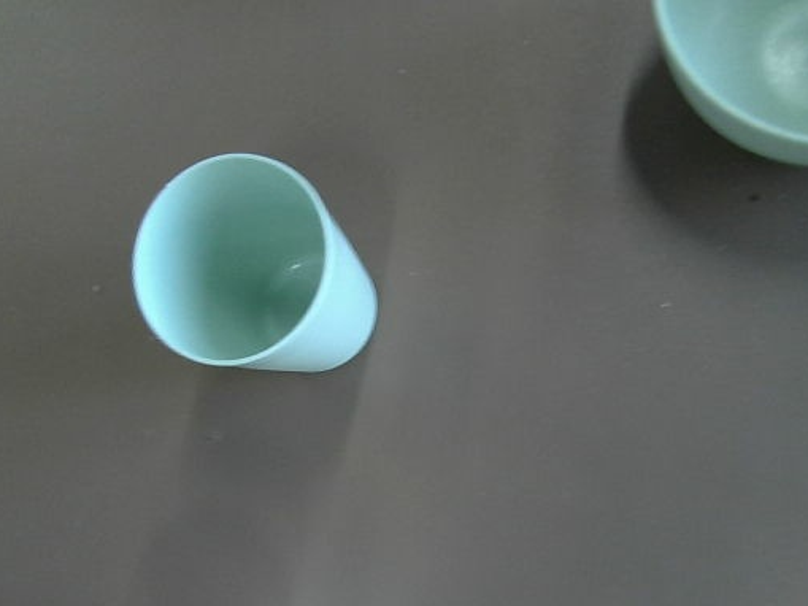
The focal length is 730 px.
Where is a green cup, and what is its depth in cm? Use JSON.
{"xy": [248, 276], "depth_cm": 33.0}
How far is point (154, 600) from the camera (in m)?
0.333
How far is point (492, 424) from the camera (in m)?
0.314
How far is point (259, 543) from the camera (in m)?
0.327
